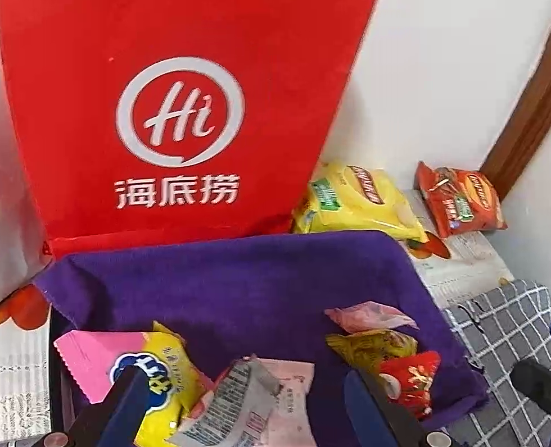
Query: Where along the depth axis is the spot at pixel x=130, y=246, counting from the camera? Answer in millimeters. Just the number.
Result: 275
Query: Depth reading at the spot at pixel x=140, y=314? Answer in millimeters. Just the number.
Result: 263
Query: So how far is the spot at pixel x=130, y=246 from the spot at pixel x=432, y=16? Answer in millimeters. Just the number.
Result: 417
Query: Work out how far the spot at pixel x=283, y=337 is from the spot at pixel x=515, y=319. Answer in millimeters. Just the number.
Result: 336
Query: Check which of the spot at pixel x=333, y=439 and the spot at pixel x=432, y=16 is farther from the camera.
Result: spot at pixel x=432, y=16
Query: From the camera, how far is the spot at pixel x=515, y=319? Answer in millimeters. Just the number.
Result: 374
